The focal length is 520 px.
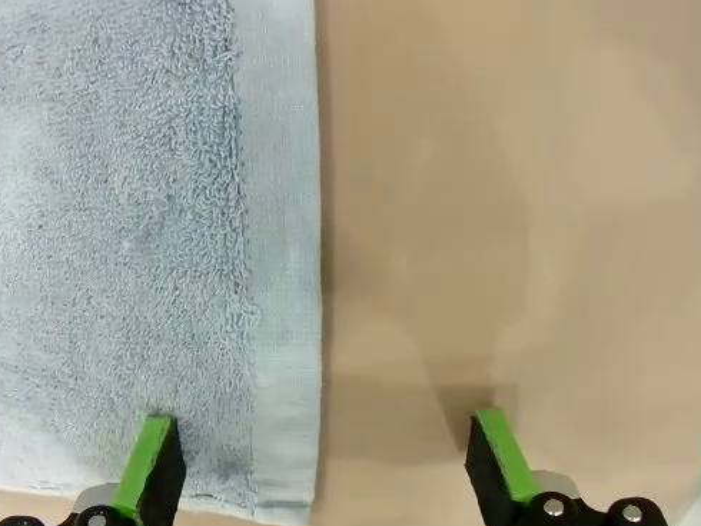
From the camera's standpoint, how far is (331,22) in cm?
11.0

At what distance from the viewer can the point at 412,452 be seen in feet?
0.479

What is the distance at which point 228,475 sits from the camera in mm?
146

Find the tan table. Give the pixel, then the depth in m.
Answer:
(554,145), 0.120 m

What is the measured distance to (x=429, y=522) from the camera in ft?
0.510

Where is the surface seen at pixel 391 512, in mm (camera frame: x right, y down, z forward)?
(14, 80, 153)

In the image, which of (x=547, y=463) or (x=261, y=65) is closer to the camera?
(x=261, y=65)

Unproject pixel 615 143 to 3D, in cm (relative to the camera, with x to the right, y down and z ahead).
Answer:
(6.9, -3.1, 12.0)

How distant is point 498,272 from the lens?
0.425 feet

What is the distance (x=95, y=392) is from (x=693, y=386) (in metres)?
0.191

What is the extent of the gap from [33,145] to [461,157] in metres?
0.108

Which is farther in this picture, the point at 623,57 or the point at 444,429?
the point at 444,429

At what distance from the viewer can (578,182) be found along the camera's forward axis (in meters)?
0.123

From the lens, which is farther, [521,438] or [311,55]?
[521,438]

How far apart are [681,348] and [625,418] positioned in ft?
0.095

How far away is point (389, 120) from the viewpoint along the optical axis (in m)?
0.117

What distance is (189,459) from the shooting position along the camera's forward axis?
0.144 meters

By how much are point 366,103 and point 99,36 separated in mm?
67
